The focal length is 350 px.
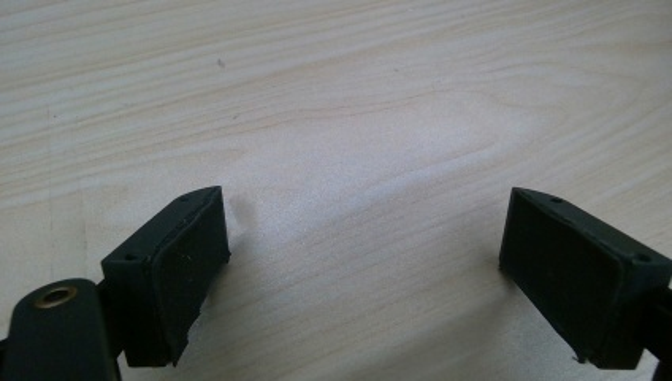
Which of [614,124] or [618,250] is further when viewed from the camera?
[614,124]

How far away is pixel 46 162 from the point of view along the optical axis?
11.8 centimetres

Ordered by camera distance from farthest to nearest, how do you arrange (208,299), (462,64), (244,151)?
(462,64) → (244,151) → (208,299)

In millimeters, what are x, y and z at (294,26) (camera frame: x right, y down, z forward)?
(-19, -72, 151)

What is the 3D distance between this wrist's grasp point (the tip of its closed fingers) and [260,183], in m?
0.036

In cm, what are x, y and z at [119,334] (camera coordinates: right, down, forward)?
(-4.0, 2.6, 6.3)

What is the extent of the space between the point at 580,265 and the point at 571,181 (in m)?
0.059

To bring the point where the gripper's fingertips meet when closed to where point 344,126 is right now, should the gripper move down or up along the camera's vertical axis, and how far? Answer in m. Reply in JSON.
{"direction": "up", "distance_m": 0.031}

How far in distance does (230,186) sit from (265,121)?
29 millimetres

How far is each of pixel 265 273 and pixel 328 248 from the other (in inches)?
0.78

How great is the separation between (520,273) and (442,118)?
0.064 metres

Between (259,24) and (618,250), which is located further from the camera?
(259,24)

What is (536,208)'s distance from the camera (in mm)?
78

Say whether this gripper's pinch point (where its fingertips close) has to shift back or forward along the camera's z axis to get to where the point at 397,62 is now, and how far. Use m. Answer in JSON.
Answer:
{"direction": "forward", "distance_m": 0.027}

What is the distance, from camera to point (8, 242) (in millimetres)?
104

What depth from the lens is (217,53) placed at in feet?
0.469

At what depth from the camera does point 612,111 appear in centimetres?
12.9

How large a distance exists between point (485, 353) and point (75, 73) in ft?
0.579

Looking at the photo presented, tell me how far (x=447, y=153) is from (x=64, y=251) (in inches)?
4.95

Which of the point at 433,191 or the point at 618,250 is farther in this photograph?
the point at 433,191

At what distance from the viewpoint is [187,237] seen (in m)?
0.070

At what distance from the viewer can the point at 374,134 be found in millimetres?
123

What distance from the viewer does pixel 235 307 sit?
0.313 feet

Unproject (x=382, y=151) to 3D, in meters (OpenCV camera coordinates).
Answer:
(0.016, -0.014, 0.120)

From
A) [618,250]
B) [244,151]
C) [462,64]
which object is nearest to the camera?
[618,250]

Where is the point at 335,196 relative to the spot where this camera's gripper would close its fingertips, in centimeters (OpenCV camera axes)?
(-1.0, -0.6, -0.2)

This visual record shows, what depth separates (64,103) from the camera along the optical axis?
5.12 inches
